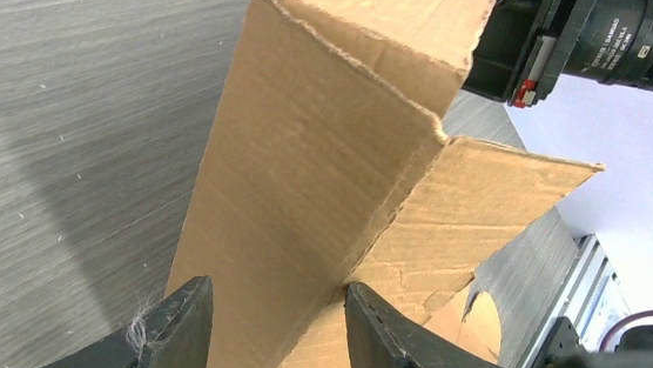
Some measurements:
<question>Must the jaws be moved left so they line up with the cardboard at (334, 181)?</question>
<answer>no</answer>
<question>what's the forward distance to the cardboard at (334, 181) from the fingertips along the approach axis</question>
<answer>0.013 m</answer>
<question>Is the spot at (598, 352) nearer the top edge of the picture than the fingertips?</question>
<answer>no</answer>
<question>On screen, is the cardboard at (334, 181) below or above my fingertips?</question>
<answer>above</answer>
